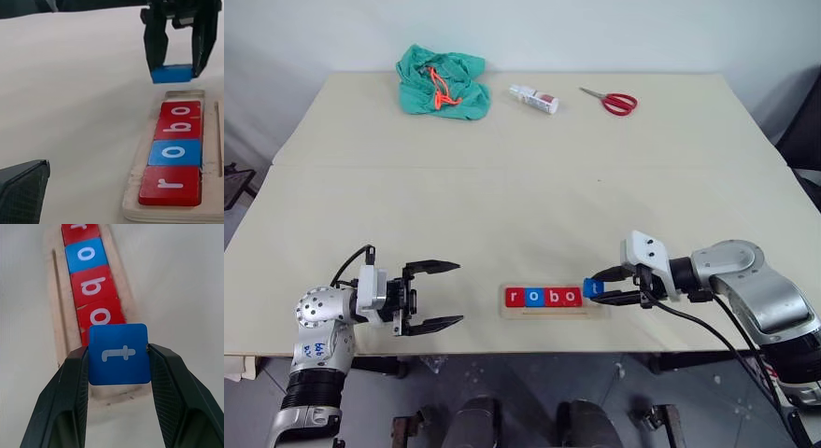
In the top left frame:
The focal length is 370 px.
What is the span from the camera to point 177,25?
333 millimetres

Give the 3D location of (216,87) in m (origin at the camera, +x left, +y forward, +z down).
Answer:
(-0.091, 0.312, -0.021)

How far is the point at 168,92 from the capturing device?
307 millimetres

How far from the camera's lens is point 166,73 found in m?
0.325

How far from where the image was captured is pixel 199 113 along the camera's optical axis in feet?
0.879

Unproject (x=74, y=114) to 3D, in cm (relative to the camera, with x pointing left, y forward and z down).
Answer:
(3.2, 32.0, 0.3)

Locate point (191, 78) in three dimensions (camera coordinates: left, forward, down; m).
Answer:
(-0.070, 0.320, -0.029)

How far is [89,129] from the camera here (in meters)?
0.294

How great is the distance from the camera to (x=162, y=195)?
7.30 inches

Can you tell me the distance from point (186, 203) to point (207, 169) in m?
0.034

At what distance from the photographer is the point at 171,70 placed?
1.061 ft

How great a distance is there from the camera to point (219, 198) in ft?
0.597

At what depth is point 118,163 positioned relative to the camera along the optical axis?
24.2 centimetres

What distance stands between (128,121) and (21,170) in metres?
0.209
